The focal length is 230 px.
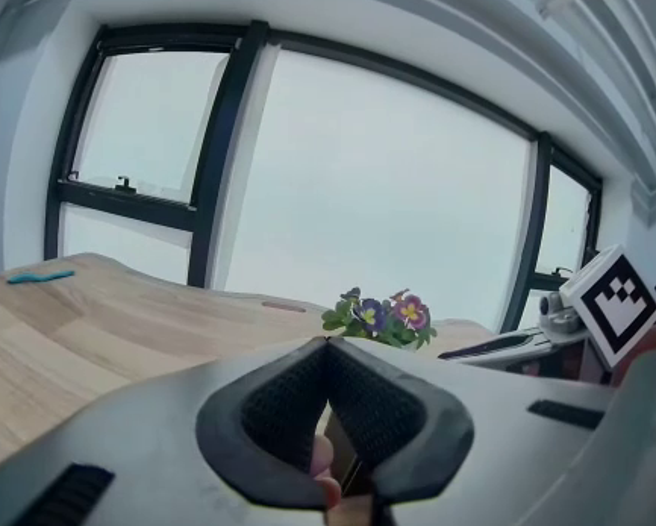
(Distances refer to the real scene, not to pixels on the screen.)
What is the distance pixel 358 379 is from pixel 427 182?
1.075m

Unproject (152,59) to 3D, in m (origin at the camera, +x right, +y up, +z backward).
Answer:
(-0.826, 0.913, -0.637)

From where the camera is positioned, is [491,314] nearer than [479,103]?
No

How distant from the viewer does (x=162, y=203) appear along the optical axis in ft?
2.605

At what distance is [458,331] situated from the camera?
0.665m

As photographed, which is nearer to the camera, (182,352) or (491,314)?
(182,352)

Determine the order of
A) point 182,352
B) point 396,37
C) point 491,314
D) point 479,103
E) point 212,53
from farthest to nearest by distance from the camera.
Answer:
1. point 491,314
2. point 479,103
3. point 212,53
4. point 396,37
5. point 182,352

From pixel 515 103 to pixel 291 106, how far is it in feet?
3.697

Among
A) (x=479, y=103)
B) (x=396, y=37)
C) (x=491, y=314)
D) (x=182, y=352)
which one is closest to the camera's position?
(x=182, y=352)

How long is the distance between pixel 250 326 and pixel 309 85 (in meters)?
0.966

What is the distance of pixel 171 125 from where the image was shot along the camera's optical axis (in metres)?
0.751

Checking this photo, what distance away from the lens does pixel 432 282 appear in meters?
1.088

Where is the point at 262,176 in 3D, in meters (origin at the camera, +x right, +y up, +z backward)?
(-0.272, 0.356, -0.880)

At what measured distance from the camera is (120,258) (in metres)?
0.832

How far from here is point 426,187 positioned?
0.974 m

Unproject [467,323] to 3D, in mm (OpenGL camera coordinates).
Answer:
(487, -224, -739)

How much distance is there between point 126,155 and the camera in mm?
753

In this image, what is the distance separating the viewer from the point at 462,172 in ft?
3.222

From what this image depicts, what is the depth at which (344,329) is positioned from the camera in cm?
36.1

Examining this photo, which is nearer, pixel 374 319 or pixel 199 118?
pixel 374 319

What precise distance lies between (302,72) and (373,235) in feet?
2.638

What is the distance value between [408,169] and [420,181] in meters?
0.082

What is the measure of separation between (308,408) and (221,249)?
95.0 centimetres
